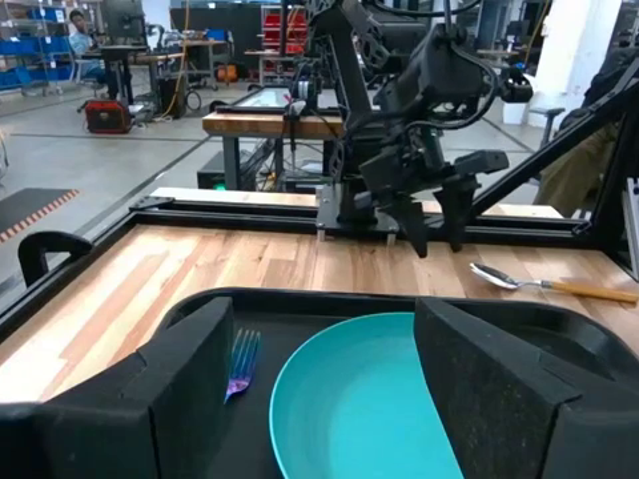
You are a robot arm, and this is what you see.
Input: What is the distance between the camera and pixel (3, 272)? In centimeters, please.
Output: 212.9 cm
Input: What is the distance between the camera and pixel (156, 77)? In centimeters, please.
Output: 517.2 cm
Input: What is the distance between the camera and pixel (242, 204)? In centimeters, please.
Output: 75.0 cm
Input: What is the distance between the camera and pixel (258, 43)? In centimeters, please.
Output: 523.6 cm
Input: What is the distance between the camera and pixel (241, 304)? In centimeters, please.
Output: 48.4 cm
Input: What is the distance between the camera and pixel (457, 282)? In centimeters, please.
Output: 56.1 cm
